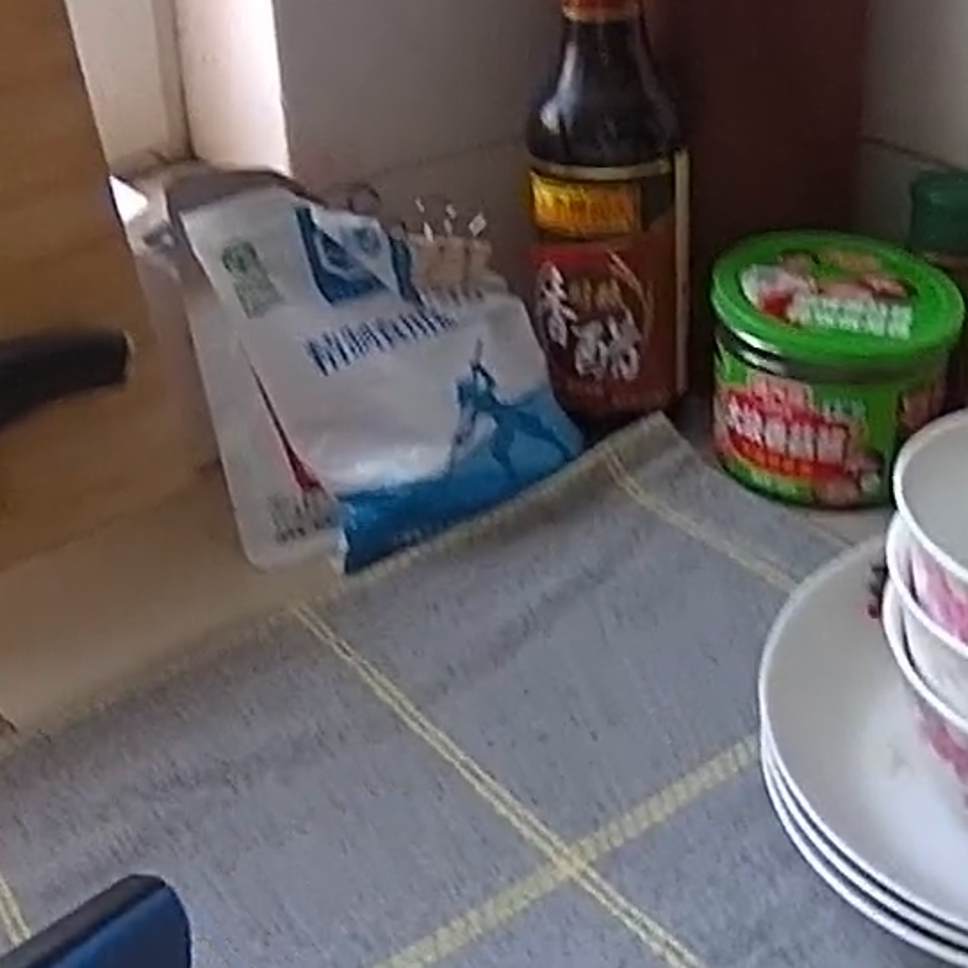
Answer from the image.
If you're looking at the soy sauce bottle @ x=603, y=131 in the image and want to look at the green-lidded jar @ x=840, y=330 next, which way do you shift your gaze, left or right?
[A] left [B] right
B
If a crop box centered on the green-lidded jar @ x=840, y=330 were slid until it was centered on the soy sauce bottle @ x=603, y=131, would it slide left or right?
[A] right [B] left
B
